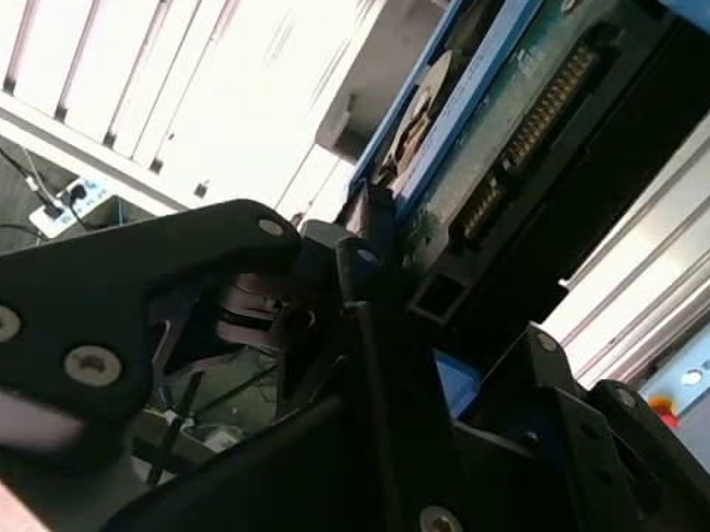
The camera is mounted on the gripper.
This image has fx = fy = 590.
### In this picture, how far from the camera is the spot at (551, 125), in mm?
The spot at (551, 125) sits about 101 millimetres away.

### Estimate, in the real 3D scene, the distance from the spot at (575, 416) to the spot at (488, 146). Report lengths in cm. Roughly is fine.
The distance is about 5 centimetres.

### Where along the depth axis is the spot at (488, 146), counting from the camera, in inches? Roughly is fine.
I'd estimate 5 inches.

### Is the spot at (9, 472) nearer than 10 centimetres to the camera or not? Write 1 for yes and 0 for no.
1

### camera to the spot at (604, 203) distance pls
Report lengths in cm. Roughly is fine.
Depth: 10 centimetres.

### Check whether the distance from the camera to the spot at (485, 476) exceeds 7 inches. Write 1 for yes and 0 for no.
0

